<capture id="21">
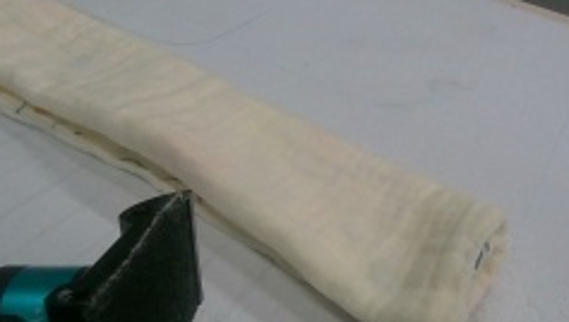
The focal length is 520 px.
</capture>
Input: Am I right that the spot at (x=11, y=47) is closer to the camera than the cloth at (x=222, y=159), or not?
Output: No
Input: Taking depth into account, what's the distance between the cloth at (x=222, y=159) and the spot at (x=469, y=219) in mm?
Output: About 95 mm
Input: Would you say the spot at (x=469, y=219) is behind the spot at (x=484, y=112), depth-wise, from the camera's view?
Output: No
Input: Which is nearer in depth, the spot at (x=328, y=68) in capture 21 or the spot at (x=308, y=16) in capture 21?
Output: The spot at (x=328, y=68) in capture 21
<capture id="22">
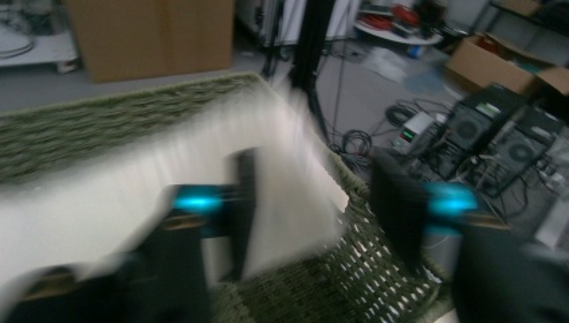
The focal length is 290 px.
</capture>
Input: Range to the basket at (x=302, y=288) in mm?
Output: About 266 mm
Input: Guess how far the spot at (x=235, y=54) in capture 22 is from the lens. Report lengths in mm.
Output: About 1865 mm
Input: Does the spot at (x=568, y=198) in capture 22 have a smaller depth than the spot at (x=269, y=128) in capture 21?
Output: No
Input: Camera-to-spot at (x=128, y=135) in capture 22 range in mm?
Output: About 266 mm
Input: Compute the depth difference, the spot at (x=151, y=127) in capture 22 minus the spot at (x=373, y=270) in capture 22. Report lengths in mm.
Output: About 51 mm
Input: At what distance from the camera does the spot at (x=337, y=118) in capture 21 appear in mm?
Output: About 275 mm
